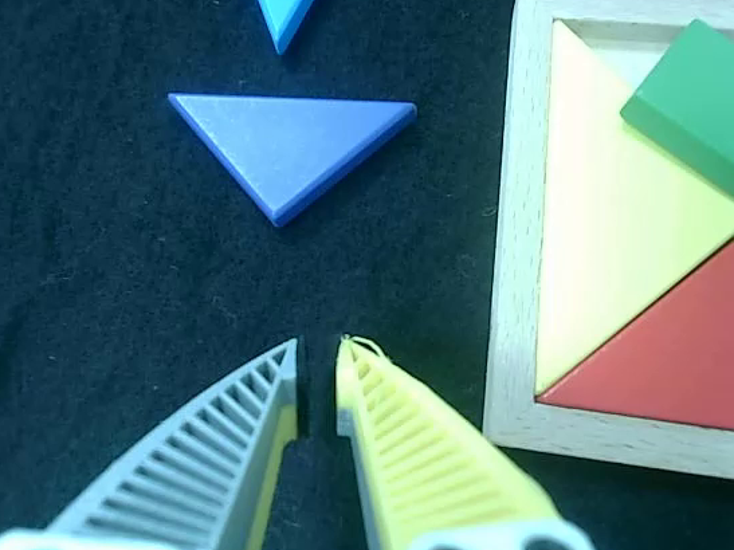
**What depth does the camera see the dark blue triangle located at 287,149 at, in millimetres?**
152 mm

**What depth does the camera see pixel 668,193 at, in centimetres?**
15.1 cm

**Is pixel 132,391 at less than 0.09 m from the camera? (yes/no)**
no

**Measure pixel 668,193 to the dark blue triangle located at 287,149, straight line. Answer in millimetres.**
93 mm

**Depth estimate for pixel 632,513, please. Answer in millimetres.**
140 mm

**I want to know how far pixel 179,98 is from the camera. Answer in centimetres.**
15.8 cm

